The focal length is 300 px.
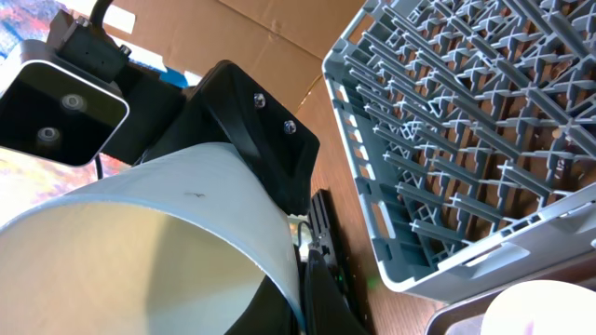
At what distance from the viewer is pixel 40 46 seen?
121 millimetres

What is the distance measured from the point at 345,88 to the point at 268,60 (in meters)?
0.313

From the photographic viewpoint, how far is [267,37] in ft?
2.514

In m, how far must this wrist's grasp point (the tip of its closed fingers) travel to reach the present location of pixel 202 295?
0.044

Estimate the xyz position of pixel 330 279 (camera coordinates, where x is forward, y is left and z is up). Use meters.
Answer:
(0.076, -0.009, -0.029)

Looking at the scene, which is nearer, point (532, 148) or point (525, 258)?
point (525, 258)

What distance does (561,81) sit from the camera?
32.0 centimetres

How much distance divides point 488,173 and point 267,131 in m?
0.332

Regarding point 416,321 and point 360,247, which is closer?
point 416,321

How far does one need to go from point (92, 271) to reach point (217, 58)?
2.601ft

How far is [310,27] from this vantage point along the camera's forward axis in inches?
29.43

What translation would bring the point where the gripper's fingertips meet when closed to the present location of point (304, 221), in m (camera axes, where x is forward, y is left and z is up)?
(0.536, -0.021, -0.080)

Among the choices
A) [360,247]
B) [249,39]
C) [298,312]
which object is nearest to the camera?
[298,312]

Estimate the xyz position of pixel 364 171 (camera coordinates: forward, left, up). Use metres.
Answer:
(0.463, -0.106, -0.008)

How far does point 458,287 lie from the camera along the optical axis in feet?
1.009

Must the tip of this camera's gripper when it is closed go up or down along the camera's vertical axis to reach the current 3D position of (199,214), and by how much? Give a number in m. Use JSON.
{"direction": "up", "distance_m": 0.025}

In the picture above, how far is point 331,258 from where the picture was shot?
0.527m

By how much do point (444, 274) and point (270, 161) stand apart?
244 millimetres

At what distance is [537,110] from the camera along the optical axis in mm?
334

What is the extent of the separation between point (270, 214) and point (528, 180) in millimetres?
293

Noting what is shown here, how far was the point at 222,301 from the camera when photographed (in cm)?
11.7

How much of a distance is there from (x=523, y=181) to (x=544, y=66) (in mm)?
160

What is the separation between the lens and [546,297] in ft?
0.849

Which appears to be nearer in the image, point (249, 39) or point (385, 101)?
point (385, 101)

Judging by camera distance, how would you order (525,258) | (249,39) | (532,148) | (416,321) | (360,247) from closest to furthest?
1. (525,258)
2. (532,148)
3. (416,321)
4. (360,247)
5. (249,39)

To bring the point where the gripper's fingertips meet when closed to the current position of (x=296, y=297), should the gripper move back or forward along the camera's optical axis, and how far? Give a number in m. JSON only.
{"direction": "back", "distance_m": 0.027}

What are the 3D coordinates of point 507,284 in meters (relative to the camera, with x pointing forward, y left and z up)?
(0.300, -0.213, -0.119)
